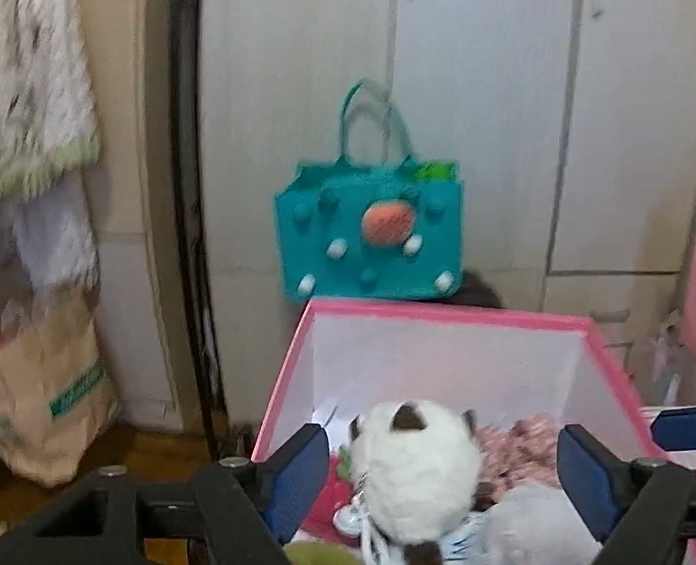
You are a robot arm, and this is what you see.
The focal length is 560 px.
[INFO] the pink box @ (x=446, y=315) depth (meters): 0.38
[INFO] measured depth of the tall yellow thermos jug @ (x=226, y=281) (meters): Tall yellow thermos jug not visible
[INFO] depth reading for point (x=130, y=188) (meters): 1.16
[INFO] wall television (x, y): Wall television not visible
